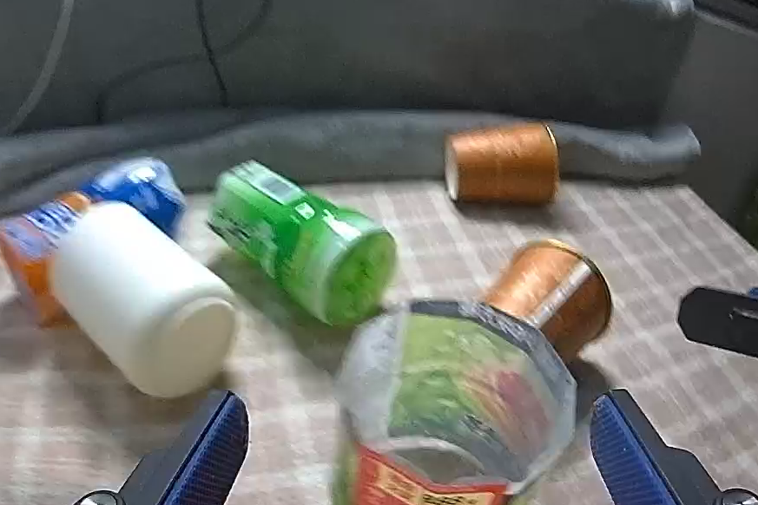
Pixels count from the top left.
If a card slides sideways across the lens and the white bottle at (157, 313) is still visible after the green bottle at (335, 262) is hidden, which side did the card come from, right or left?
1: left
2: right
2
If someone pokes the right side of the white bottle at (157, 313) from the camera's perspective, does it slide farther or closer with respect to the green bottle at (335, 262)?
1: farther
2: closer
1
